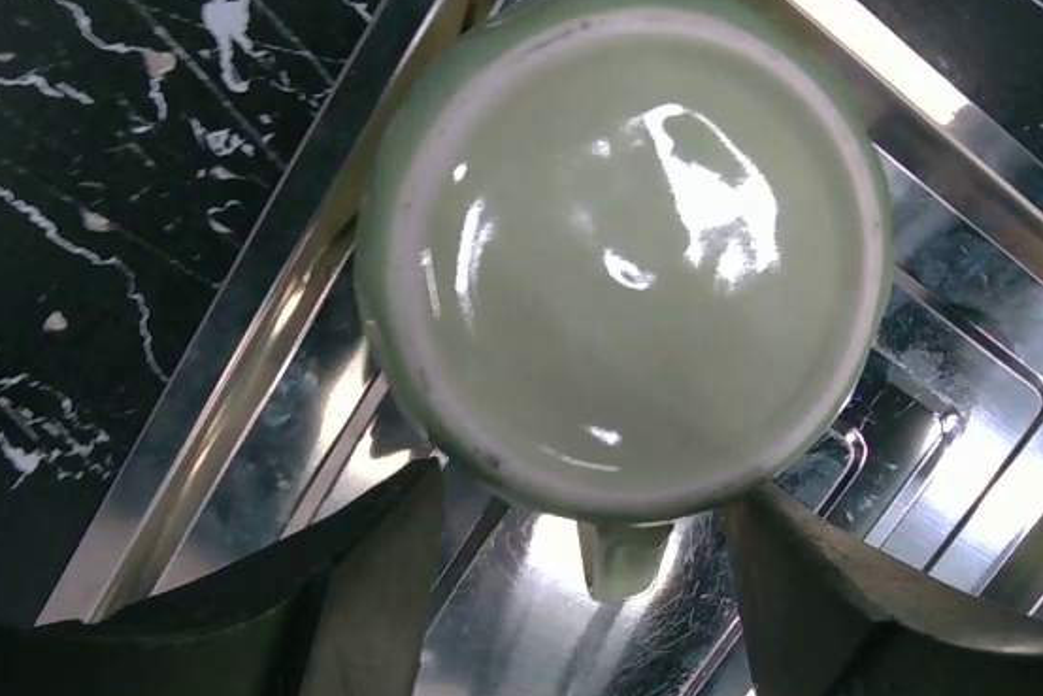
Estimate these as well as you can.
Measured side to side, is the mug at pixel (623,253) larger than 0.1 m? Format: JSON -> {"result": false}
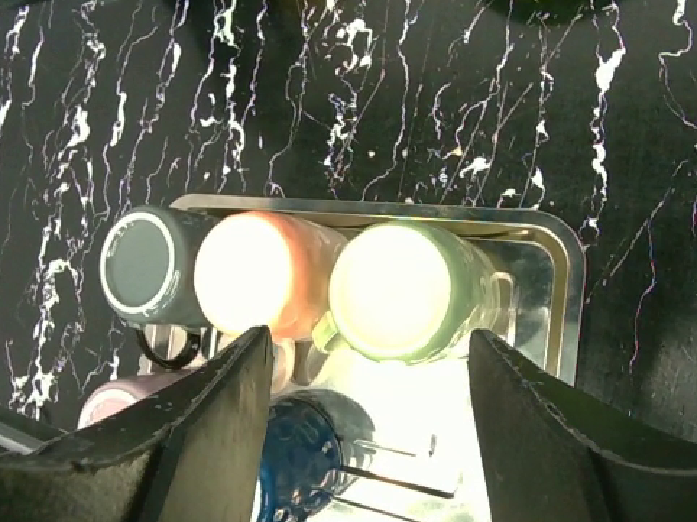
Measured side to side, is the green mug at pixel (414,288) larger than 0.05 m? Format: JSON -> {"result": true}
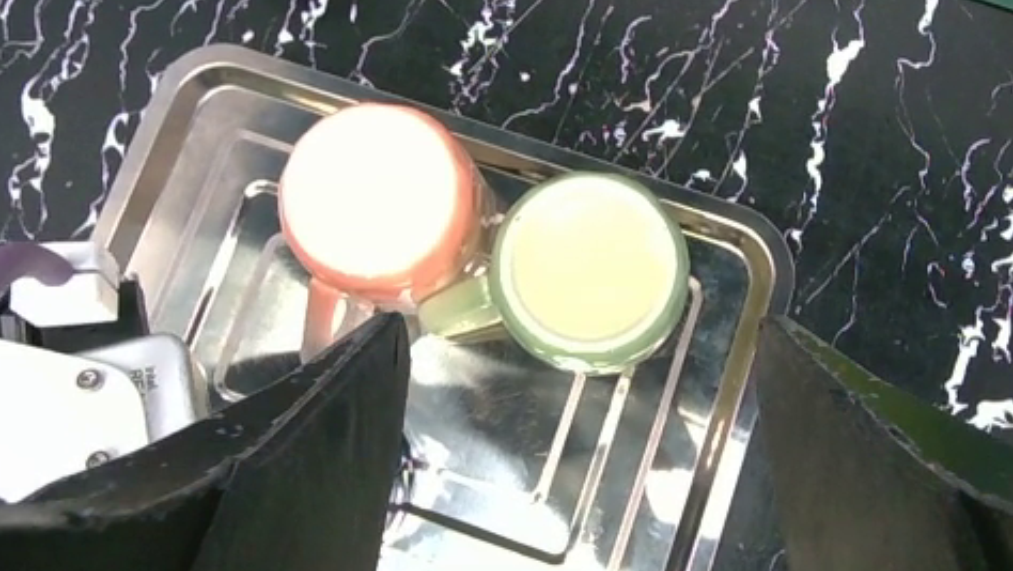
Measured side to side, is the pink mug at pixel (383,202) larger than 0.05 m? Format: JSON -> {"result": true}
